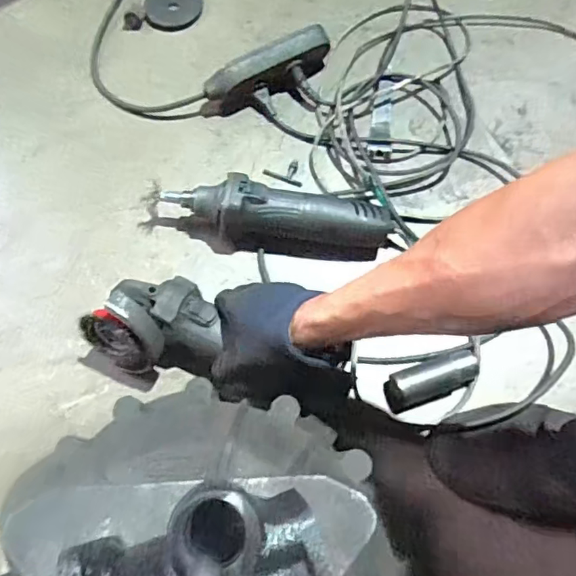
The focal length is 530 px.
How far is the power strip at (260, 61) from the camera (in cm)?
72.5
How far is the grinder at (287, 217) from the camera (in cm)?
62.8
